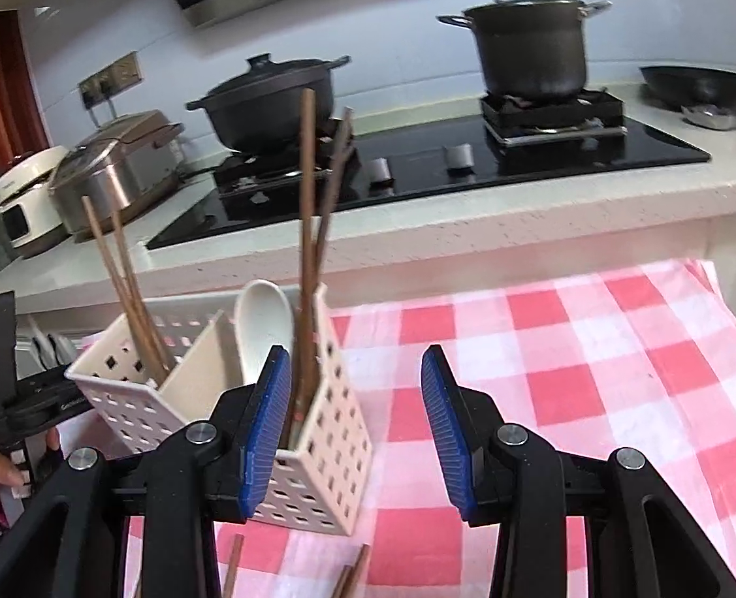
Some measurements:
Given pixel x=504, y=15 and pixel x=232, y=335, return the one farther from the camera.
Pixel x=504, y=15.

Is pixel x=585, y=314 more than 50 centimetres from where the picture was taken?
No.

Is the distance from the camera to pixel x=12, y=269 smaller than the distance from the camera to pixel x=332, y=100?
No.

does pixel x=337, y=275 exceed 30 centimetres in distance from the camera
Yes.

